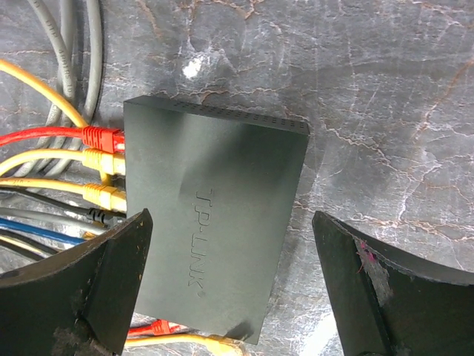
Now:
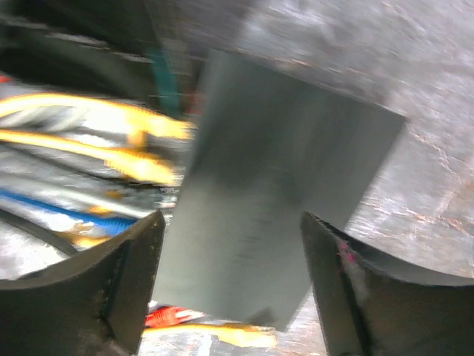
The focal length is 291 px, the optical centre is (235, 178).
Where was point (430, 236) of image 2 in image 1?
[400, 242]
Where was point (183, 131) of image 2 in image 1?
[124, 166]
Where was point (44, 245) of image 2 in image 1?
hidden
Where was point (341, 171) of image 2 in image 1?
[256, 185]
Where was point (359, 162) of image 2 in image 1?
[271, 175]
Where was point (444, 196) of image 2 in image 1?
[400, 197]
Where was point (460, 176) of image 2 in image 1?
[410, 175]
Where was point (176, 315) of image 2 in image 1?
[169, 325]
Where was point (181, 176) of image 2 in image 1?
[127, 203]
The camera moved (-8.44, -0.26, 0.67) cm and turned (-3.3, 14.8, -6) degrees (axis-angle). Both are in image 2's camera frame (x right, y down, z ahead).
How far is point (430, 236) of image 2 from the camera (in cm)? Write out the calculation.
Match in image 1: (400, 242)
Lens distortion: small
Corrected for the turn = (400, 242) rotated by (3.3, -14.8, 6) degrees = (305, 231)
Shift in x = 305 − 430 = -125 px
Pixels from centre = 305 − 235 = 70 px
Depth = (focal length × move right − pixels from centre × move ahead) / shift = (291 × (-8.44) − 70 × 0.67) / (-125) = (-2456.04 − 46.9) / (-125) = -2502.94 / (-125) = 20.0 cm
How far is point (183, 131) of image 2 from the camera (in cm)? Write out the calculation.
Match in image 1: (124, 166)
Lens distortion: small
Corrected for the turn = (124, 166) rotated by (3.3, -14.8, 6) degrees = (28, 128)
Shift in x = 28 − 183 = -155 px
Pixels from centre = 28 − 235 = -207 px
Depth = (focal length × move right − pixels from centre × move ahead) / shift = (291 × (-8.44) − (-207) × 0.67) / (-155) = (-2456.04 − (-138.69)) / (-155) = -2317.35 / (-155) = 15.0 cm
